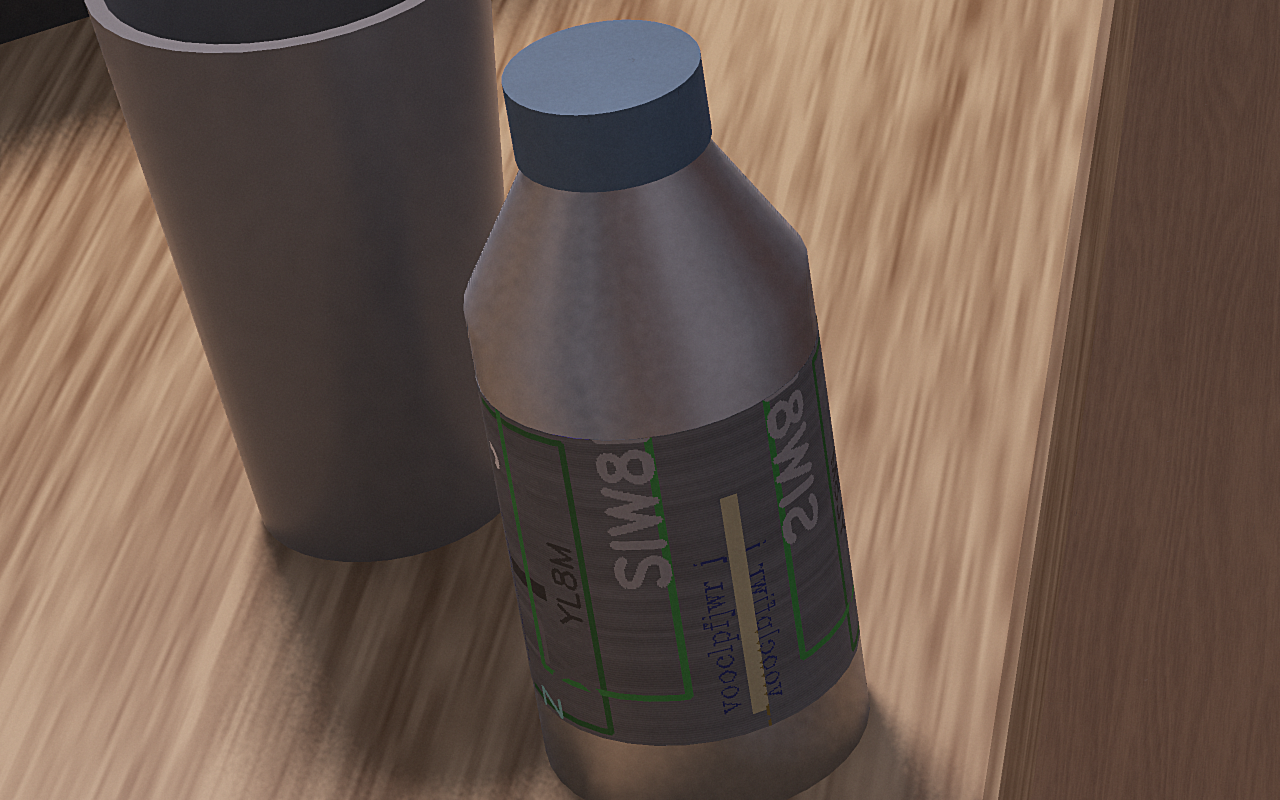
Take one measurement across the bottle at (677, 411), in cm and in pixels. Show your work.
True size: about 5.3 cm
Edges: (487, 440), (826, 390)
Size in the image = sqrt((826 - 487)^2 + (440 - 390)^2) = 343 px
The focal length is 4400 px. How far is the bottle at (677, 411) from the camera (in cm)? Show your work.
Distance = focal length * true size / size in the image = 4400 * 5.3 / 343 = 68.0 cm
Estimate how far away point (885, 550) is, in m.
0.75
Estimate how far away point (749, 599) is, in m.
0.68
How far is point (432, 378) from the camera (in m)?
0.75
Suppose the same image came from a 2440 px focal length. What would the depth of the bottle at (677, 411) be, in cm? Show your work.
Distance = focal length * true size / size in the image = 2440 * 5.3 / 343 = 37.7 cm
